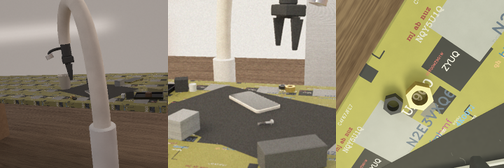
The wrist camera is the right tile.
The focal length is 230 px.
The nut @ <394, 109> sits 0.113 meters from the gripper's fingertips.
